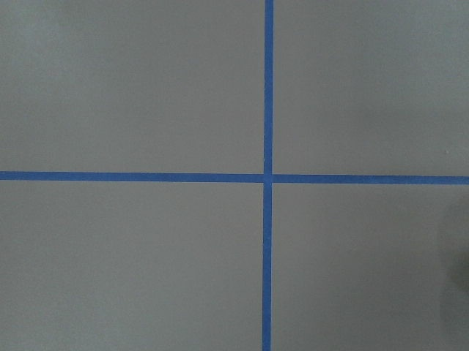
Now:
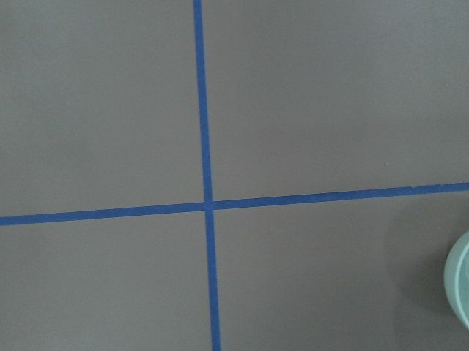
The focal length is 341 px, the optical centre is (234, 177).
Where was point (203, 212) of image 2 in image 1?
[262, 184]
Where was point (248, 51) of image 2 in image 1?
[320, 26]
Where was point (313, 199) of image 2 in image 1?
[372, 180]
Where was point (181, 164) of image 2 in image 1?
[243, 135]
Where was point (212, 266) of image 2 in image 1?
[266, 238]
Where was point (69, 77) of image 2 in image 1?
[136, 37]
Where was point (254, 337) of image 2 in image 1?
[303, 310]
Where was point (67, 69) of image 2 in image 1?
[134, 27]
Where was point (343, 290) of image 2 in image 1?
[393, 272]
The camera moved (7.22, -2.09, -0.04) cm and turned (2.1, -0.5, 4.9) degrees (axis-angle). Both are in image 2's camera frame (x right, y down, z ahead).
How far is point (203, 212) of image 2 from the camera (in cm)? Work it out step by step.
In image 1: (262, 184)
Lens distortion: small
Without the rotation = (262, 184) rotated by (-2.1, 0.5, -4.9) degrees = (266, 194)
Disparity in x = 266 − 203 = 63 px
Pixels from centre = 266 − 234 = 32 px
Depth = (focal length × move right − pixels from centre × move ahead) ÷ disparity = (341 × 7.22 − 32 × (-0.04)) ÷ 63 = (2462.02 − (-1.28)) ÷ 63 = 2463.3 ÷ 63 = 39.1 cm
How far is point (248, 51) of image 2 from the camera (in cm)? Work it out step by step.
In image 1: (320, 26)
Lens distortion: small
Without the rotation = (320, 26) rotated by (-2.1, 0.5, -4.9) degrees = (309, 34)
Disparity in x = 309 − 248 = 61 px
Pixels from centre = 309 − 234 = 75 px
Depth = (focal length × move right − pixels from centre × move ahead) ÷ disparity = (341 × 7.22 − 75 × (-0.04)) ÷ 61 = (2462.02 − (-3)) ÷ 61 = 2465.02 ÷ 61 = 40.4 cm
